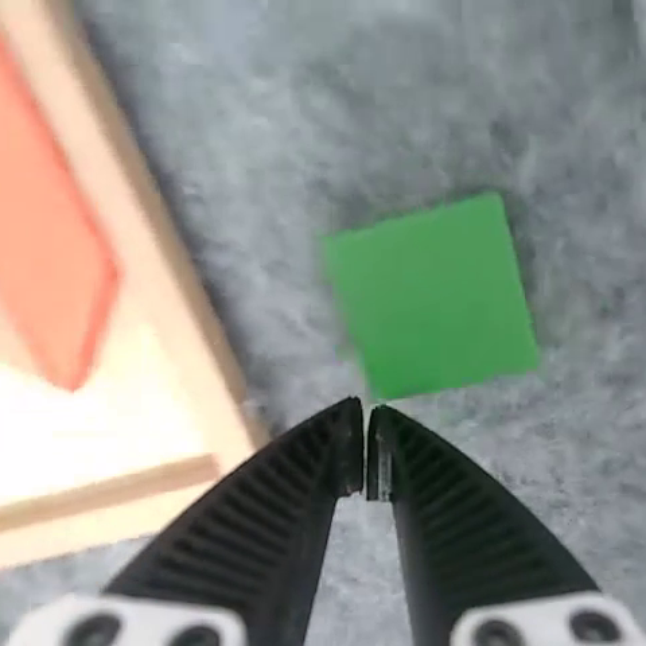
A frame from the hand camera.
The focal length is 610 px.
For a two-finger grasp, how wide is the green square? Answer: roughly 3.5 centimetres
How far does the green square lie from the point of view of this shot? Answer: roughly 11.8 centimetres
